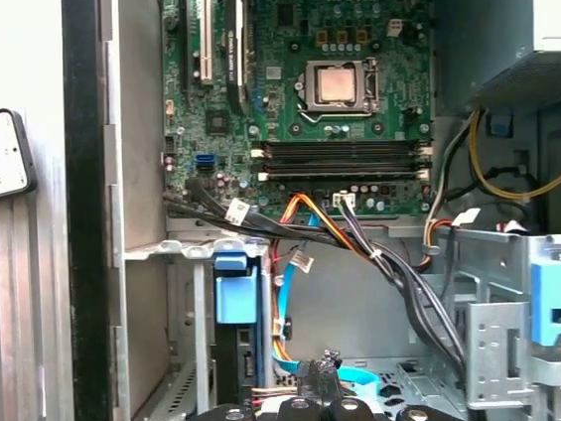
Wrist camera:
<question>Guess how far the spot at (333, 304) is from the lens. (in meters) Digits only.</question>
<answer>0.379</answer>
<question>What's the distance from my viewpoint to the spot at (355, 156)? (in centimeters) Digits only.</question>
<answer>35.3</answer>
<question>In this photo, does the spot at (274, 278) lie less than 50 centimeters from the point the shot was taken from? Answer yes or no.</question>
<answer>yes</answer>
